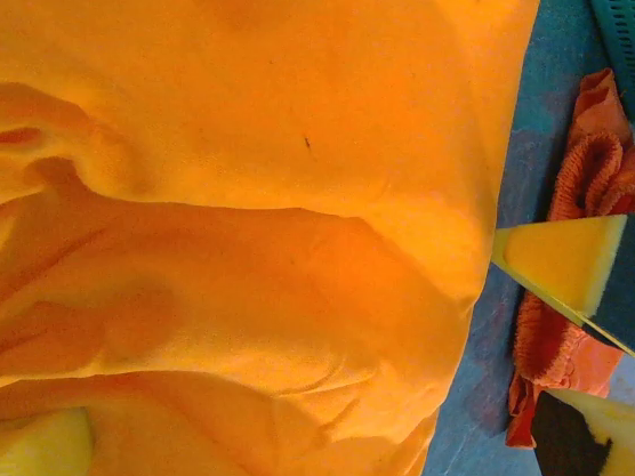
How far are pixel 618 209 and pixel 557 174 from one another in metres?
0.055

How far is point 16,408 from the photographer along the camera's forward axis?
3.57 inches

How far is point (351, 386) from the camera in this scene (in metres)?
0.139

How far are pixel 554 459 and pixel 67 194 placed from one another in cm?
11.1

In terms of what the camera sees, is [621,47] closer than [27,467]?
No

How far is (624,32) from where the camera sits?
356 mm

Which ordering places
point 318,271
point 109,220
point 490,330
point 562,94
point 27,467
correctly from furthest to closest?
point 562,94, point 490,330, point 318,271, point 109,220, point 27,467

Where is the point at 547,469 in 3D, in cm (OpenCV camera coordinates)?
(4.6, 4.7, 9.0)

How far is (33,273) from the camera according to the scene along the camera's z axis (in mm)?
90

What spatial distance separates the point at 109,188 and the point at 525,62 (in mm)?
278

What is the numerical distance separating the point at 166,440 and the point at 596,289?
0.137 m

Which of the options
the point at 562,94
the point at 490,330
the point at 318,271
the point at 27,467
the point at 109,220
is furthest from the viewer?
the point at 562,94

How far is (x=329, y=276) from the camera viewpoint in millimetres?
137

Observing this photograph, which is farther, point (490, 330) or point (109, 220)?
point (490, 330)

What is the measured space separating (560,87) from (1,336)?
1.222 ft

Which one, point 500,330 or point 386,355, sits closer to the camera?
point 386,355

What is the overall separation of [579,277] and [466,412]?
19.7 centimetres

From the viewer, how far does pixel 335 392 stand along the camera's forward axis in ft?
0.444

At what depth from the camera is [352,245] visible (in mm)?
147

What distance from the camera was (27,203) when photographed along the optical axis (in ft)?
0.290

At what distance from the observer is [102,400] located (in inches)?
3.81

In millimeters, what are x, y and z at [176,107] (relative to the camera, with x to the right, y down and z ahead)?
(-30, -28, 96)

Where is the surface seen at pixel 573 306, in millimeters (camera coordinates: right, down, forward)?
(85, 23, 150)
